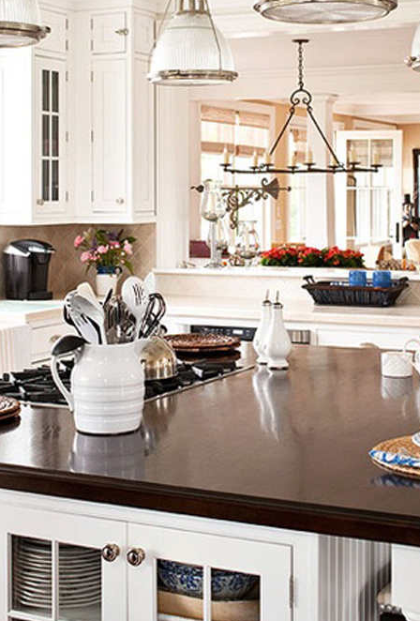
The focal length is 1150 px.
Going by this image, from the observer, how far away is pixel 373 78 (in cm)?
1060

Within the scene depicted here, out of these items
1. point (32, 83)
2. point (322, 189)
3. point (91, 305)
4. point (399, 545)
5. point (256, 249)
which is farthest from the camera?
point (322, 189)

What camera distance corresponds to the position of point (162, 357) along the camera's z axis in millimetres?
3529

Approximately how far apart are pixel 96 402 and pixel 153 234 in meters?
4.23

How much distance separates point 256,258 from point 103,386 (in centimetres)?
491

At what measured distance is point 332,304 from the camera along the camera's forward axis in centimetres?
616

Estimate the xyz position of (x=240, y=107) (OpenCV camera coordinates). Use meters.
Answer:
(0.34, -2.27, 12.98)

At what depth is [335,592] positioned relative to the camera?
221 cm

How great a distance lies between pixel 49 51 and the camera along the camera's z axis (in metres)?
6.28

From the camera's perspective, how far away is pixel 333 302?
20.2 feet

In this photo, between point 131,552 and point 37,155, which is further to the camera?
point 37,155

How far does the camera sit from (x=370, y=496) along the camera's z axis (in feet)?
6.96

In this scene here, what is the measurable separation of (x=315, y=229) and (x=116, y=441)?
8536mm

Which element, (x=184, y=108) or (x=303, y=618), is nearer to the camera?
(x=303, y=618)

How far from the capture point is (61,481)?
7.69ft

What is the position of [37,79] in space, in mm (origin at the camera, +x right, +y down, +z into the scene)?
(-915, -1222, 6182)

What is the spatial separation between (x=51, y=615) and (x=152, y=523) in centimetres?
34

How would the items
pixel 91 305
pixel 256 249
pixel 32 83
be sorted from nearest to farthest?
pixel 91 305 < pixel 32 83 < pixel 256 249

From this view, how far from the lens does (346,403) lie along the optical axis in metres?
3.20

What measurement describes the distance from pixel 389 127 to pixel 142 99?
9.95 m

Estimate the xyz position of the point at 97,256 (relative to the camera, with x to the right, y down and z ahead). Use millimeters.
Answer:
(-648, -308, 6653)

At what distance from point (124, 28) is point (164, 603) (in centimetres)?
460

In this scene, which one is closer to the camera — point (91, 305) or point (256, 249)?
point (91, 305)
